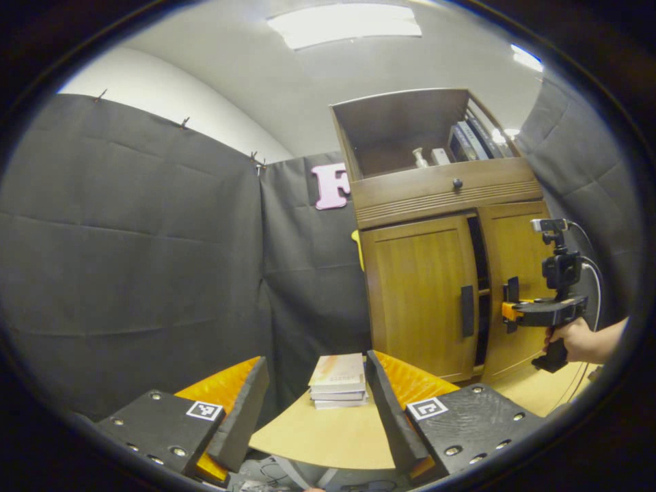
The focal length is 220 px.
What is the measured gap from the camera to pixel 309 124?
8.401 ft

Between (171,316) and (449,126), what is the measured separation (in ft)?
5.164

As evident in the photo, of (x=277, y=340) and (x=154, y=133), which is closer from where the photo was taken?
(x=154, y=133)

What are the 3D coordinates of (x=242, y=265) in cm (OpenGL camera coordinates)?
(-44.3, -11.6, -107.5)

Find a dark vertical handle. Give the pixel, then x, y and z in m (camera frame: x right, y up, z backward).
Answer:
[467,311], at (0.359, -0.185, -0.453)

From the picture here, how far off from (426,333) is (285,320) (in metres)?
0.858

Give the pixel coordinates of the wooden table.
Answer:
[322,434]

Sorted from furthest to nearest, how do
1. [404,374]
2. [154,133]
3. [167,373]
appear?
[154,133] > [167,373] > [404,374]

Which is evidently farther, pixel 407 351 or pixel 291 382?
pixel 291 382

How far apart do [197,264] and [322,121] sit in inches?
104.44

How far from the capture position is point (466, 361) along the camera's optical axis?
45.5cm

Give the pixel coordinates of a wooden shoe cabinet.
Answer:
(445, 198)

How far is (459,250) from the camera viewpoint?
1.654 ft

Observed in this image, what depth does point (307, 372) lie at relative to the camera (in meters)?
1.119

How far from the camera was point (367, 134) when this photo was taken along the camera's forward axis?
936 mm

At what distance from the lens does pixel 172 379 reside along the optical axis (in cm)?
51.9

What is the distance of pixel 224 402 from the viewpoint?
7.4 centimetres

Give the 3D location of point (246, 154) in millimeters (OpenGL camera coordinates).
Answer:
(-600, 782, -1426)

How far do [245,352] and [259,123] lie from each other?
296.8cm

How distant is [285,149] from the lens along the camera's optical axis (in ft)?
9.601
